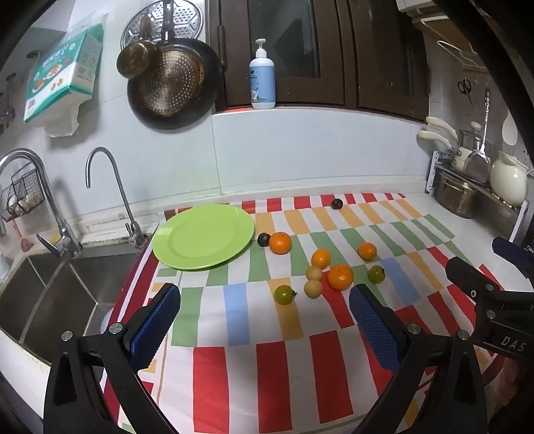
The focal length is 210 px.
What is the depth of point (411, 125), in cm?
46.6
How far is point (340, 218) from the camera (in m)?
0.47
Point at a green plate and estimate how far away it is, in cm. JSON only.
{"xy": [204, 235], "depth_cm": 42.3}
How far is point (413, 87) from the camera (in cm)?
45.4
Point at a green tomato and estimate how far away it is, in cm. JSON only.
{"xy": [284, 294], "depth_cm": 26.9}
